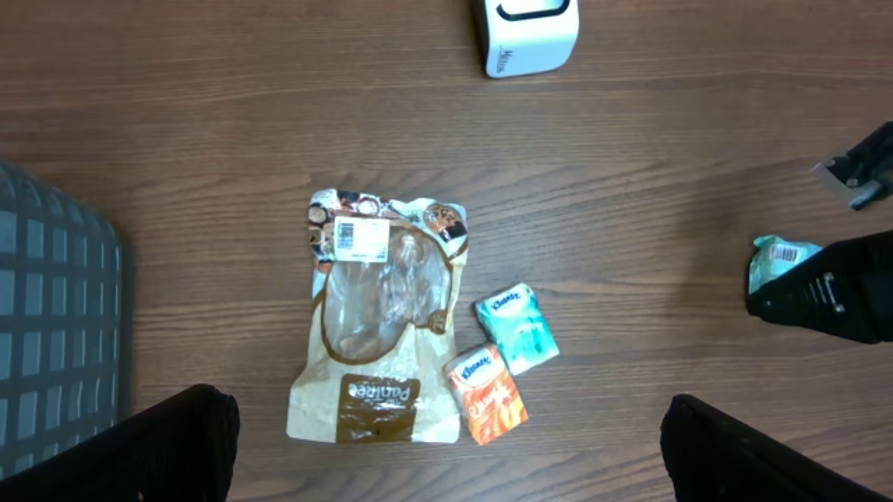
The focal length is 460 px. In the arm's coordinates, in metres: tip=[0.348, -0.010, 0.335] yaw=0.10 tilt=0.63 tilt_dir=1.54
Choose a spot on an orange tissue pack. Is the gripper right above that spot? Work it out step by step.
Orange tissue pack: at (486, 395)
Spot straight below the gripper: (414, 347)
Gap right in the picture ≈ 0.064 m
Gap up in the picture ≈ -0.042 m
Picture right, in the arm's axes = (cos(yaw), sin(yaw)) = (cos(0.10), sin(0.10)) = (0.995, 0.100)
Picture up, in the arm's axes = (-sin(yaw), cos(yaw)) = (-0.100, 0.995)
Move = gap right · picture right + gap up · picture up = 0.064 · (0.995, 0.100) + (-0.042) · (-0.100, 0.995) = (0.068, -0.035) m
Goal = tip + move = (0.348, -0.010) + (0.068, -0.035) = (0.416, -0.045) m
Distance to move = √(0.068² + (-0.035)²) = 0.076 m
Lined up (within 0.02 m)? 0.076 ≥ 0.02, so no
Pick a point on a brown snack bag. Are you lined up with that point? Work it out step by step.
Brown snack bag: at (373, 328)
Spot straight below the gripper: (414, 347)
Gap right in the picture ≈ -0.037 m
Gap up in the picture ≈ 0.016 m
Picture right, in the arm's axes = (cos(yaw), sin(yaw)) = (cos(0.10), sin(0.10)) = (0.995, 0.100)
Picture up, in the arm's axes = (-sin(yaw), cos(yaw)) = (-0.100, 0.995)
Move = gap right · picture right + gap up · picture up = -0.037 · (0.995, 0.100) + 0.016 · (-0.100, 0.995) = (-0.038, 0.012) m
Goal = tip + move = (0.348, -0.010) + (-0.038, 0.012) = (0.310, 0.002) m
Distance to move = √((-0.038)² + 0.012²) = 0.040 m
Lined up (within 0.02 m)? 0.040 ≥ 0.02, so no
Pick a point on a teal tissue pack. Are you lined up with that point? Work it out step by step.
Teal tissue pack: at (516, 328)
Spot straight below the gripper: (414, 347)
Gap right in the picture ≈ 0.093 m
Gap up in the picture ≈ 0.017 m
Picture right, in the arm's axes = (cos(yaw), sin(yaw)) = (cos(0.10), sin(0.10)) = (0.995, 0.100)
Picture up, in the arm's axes = (-sin(yaw), cos(yaw)) = (-0.100, 0.995)
Move = gap right · picture right + gap up · picture up = 0.093 · (0.995, 0.100) + 0.017 · (-0.100, 0.995) = (0.091, 0.026) m
Goal = tip + move = (0.348, -0.010) + (0.091, 0.026) = (0.439, 0.016) m
Distance to move = √(0.091² + 0.026²) = 0.095 m
Lined up (within 0.02 m)? 0.095 ≥ 0.02, so no
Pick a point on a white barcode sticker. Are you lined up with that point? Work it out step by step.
White barcode sticker: at (360, 239)
Spot straight below the gripper: (414, 347)
Gap right in the picture ≈ -0.050 m
Gap up in the picture ≈ 0.095 m
Picture right, in the arm's axes = (cos(yaw), sin(yaw)) = (cos(0.10), sin(0.10)) = (0.995, 0.100)
Picture up, in the arm's axes = (-sin(yaw), cos(yaw)) = (-0.100, 0.995)
Move = gap right · picture right + gap up · picture up = -0.050 · (0.995, 0.100) + 0.095 · (-0.100, 0.995) = (-0.059, 0.090) m
Goal = tip + move = (0.348, -0.010) + (-0.059, 0.090) = (0.289, 0.080) m
Distance to move = √((-0.059)² + 0.090²) = 0.108 m
Lined up (within 0.02 m)? 0.108 ≥ 0.02, so no
